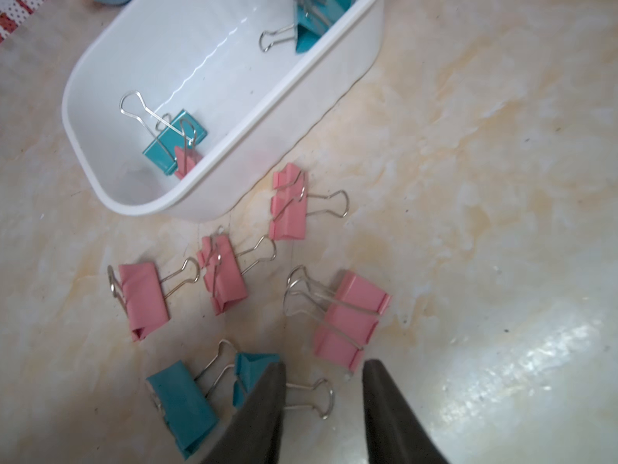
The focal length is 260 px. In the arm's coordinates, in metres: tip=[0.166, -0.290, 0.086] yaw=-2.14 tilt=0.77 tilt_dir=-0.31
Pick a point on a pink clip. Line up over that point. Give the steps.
Pink clip: at (359, 300)
Spot straight below the gripper: (347, 348)
Gap right in the picture: about 0.008 m
Gap up in the picture: about 0.026 m
Picture right, in the arm's axes = (cos(yaw), sin(yaw)) = (cos(-2.14), sin(-2.14)) = (-0.539, -0.842)
Picture up, in the arm's axes = (-sin(yaw), cos(yaw)) = (0.842, -0.539)
Move = gap right * picture right + gap up * picture up = 0.008 * (-0.539, -0.842) + 0.026 * (0.842, -0.539) = (0.018, -0.021) m
New position = tip + move = (0.166, -0.290) + (0.018, -0.021) = (0.184, -0.311) m
Length of the move = sqrt(0.018^2 + (-0.021)^2) = 0.028 m
Lined up already (within 0.02 m)? 0.028 >= 0.02, so no
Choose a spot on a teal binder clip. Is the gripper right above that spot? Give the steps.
Teal binder clip: at (160, 150)
Spot straight below the gripper: (347, 348)
Gap right in the picture: about -0.160 m
Gap up in the picture: about 0.146 m
Picture right, in the arm's axes = (cos(yaw), sin(yaw)) = (cos(-2.14), sin(-2.14)) = (-0.539, -0.842)
Picture up, in the arm's axes = (-sin(yaw), cos(yaw)) = (0.842, -0.539)
Move = gap right * picture right + gap up * picture up = -0.160 * (-0.539, -0.842) + 0.146 * (0.842, -0.539) = (0.209, 0.056) m
New position = tip + move = (0.166, -0.290) + (0.209, 0.056) = (0.375, -0.234) m
Length of the move = sqrt(0.209^2 + 0.056^2) = 0.216 m
Lined up (within 0.02 m)? 0.216 >= 0.02, so no
